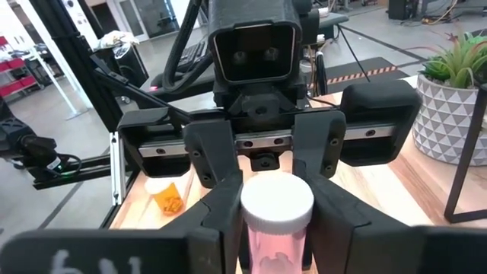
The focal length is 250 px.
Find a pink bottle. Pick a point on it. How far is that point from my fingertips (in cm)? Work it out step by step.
Where the fingertips would meet: at (270, 179), depth: about 10.9 cm
Pink bottle: at (276, 196), depth: about 8.6 cm
Forward = object depth - fingertip depth = 8.6 - 10.9 = -2.3 cm
Right of the fingertips: about 0.0 cm
Down from the fingertips: about 0.2 cm
Straight-line distance = sqrt(forward^2 + right^2 + down^2) = sqrt((-2.3)^2 + 0.0^2 + 0.2^2) = 2.3 cm
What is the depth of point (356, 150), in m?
0.180
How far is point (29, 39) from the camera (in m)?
3.342
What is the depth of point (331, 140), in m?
0.142
